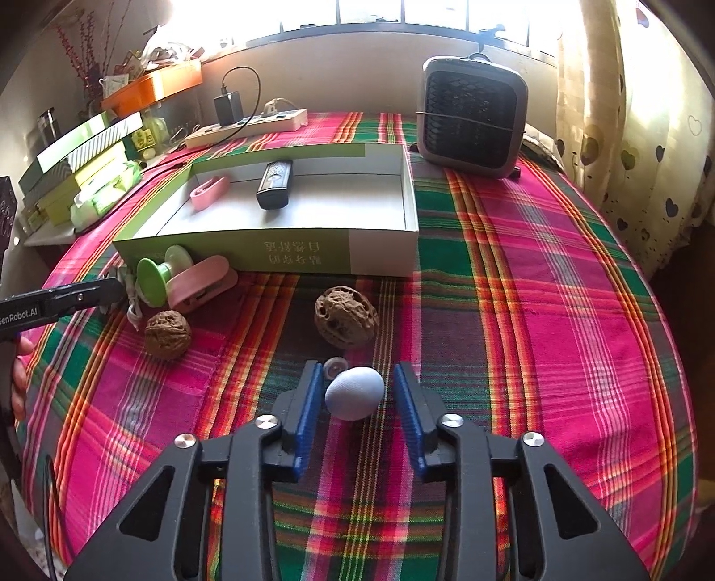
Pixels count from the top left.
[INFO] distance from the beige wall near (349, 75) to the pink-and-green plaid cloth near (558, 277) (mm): 579
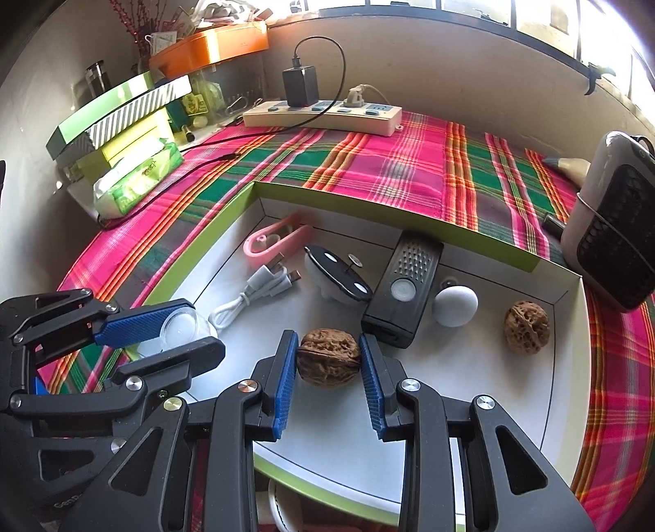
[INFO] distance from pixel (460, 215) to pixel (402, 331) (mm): 131
